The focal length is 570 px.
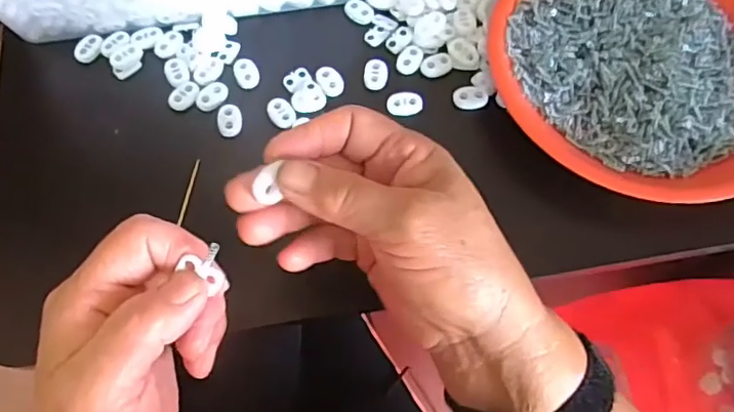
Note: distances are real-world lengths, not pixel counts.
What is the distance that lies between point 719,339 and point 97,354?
1.978 ft

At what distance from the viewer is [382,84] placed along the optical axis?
37.9 cm

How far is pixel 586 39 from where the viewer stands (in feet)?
1.230

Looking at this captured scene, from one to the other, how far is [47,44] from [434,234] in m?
0.326

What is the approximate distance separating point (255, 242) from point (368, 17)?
21.3 centimetres

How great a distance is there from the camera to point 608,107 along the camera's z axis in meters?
0.365

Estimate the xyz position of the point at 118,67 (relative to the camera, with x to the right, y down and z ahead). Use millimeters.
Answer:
(-171, -95, 376)

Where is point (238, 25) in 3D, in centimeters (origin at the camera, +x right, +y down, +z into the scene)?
(-9.2, -13.0, 39.5)

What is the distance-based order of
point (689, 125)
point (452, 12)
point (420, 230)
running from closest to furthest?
point (420, 230) < point (689, 125) < point (452, 12)

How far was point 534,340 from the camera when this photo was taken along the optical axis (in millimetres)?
236

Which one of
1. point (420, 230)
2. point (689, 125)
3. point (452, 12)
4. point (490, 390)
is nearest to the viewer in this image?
point (420, 230)

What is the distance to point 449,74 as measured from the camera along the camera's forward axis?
0.385m

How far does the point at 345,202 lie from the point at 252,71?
7.31 inches

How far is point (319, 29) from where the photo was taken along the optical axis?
15.78 inches

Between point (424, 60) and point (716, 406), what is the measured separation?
47.1cm

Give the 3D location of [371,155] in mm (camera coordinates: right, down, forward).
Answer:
(2, -23, 257)

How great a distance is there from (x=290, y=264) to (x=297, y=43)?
0.641ft

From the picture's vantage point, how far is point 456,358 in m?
0.252

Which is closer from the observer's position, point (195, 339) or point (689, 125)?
point (195, 339)

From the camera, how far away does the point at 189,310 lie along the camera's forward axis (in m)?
0.212

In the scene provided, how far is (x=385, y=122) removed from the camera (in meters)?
0.258

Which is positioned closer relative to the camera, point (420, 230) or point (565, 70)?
point (420, 230)
